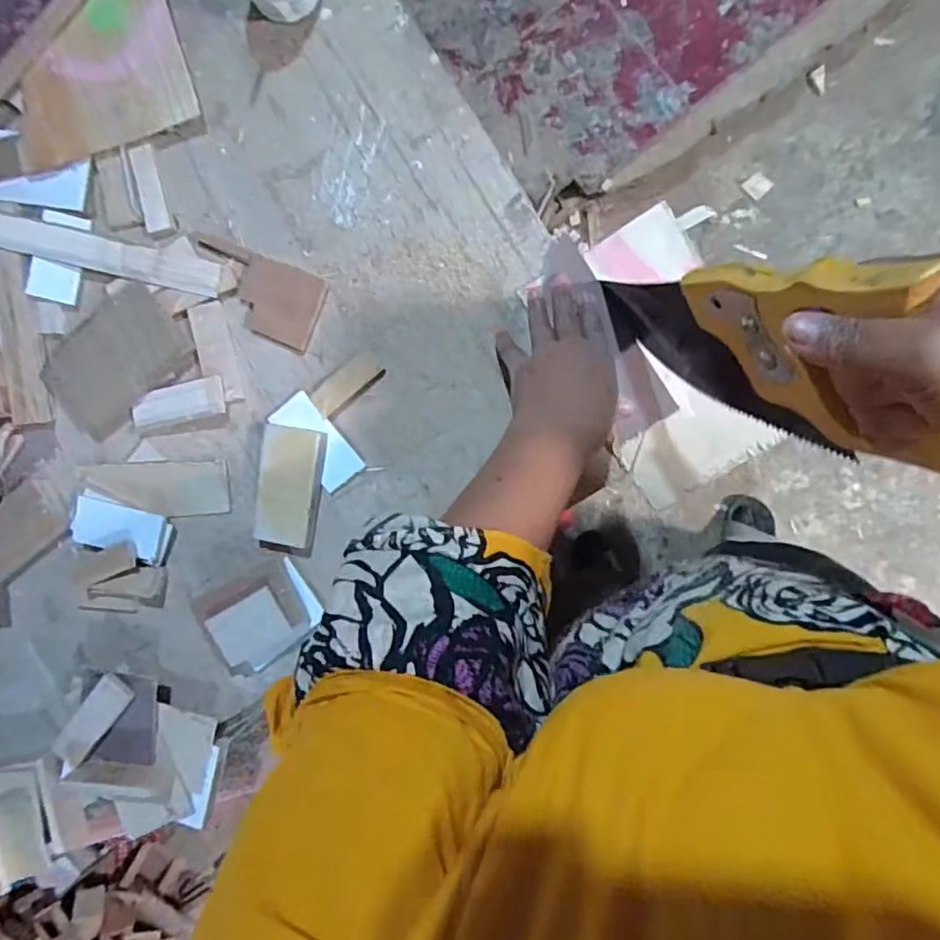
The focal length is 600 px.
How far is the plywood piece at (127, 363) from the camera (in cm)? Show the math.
Endpoints: (64, 413), (167, 310)
True size ≈ 13.2 cm
Apparent size = √((167 - 64)² + (413 - 310)²) = 146 px
Depth = focal length × true size / apparent size = 600 × 13.2 / 146 = 54.2 cm
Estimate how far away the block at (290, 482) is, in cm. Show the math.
Endpoints: (296, 427), (284, 553)
True size ≈ 11.3 cm
Apparent size = √((296 - 284)² + (553 - 427)²) = 127 px
Depth = focal length × true size / apparent size = 600 × 11.3 / 127 = 53.4 cm
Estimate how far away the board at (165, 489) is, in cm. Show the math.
Endpoints: (85, 487), (229, 487)
True size ≈ 13.4 cm
Apparent size = 229 - 85 = 144 px
Depth = focal length × true size / apparent size = 600 × 13.4 / 144 = 55.8 cm
